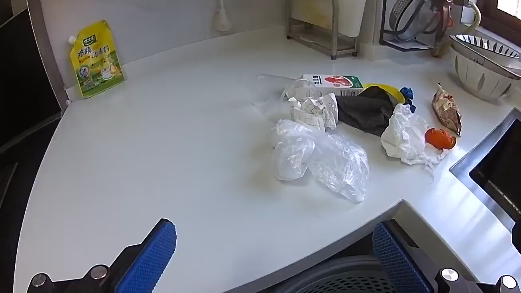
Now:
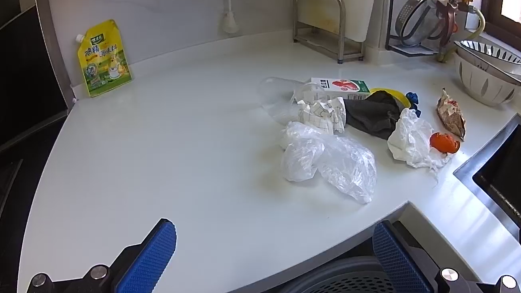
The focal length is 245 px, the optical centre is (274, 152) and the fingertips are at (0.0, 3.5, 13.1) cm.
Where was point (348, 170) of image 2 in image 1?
[340, 168]
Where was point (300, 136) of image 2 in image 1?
[290, 134]
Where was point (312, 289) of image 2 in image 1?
[306, 288]
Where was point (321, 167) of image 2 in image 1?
[312, 165]
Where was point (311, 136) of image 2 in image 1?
[301, 133]
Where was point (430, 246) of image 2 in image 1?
[426, 245]
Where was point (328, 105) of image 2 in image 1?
[319, 102]
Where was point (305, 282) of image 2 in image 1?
[300, 281]
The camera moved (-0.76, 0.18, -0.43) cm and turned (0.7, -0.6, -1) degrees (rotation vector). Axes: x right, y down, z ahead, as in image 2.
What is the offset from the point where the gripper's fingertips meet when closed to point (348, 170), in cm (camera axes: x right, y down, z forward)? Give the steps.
Match in image 1: (340, 168)
Lens distortion: small
Corrected for the turn = (340, 168) rotated by (-0.7, 0.6, 1) degrees = (343, 172)
Disparity in x = 343 − 348 = -5 px, too small to triangulate
Depth by eye ≈ 24.4 cm
Right of the camera ≈ 7.6 cm
Down from the camera ≈ 1.8 cm
From the fingertips = (right, down, depth) − fingertips = (7.6, 1.8, 24.4) − (0.0, 3.5, 13.1) = (7.6, -1.7, 11.3) cm
Between the fingers? no
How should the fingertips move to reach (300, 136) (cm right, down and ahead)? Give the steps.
Match in image 1: (290, 134)
Lens distortion: small
Corrected for the turn = (290, 134) rotated by (-0.7, 0.6, 1) degrees = (293, 137)
Disparity in x = 293 − 300 = -7 px, too small to triangulate
Depth by eye ≈ 26.9 cm
Right of the camera = (x − centre x) × depth ÷ focal length = (300 − 274) × 26.9 ÷ 245 = 2.9 cm
Down from the camera = (y − centre y) × depth ÷ focal length = (136 − 152) × 26.9 ÷ 245 = -1.8 cm
From the fingertips = (right, down, depth) − fingertips = (2.9, -1.8, 26.9) − (0.0, 3.5, 13.1) = (2.9, -5.3, 13.8) cm
Between the fingers? no
